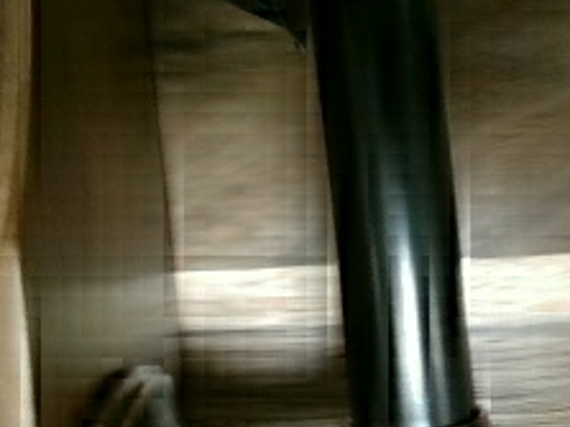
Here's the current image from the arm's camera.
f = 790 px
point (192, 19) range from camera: 195 millimeters.
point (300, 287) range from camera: 194 millimeters.
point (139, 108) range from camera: 177 millimeters.
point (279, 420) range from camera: 194 millimeters.
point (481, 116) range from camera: 192 millimeters.
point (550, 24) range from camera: 191 millimeters.
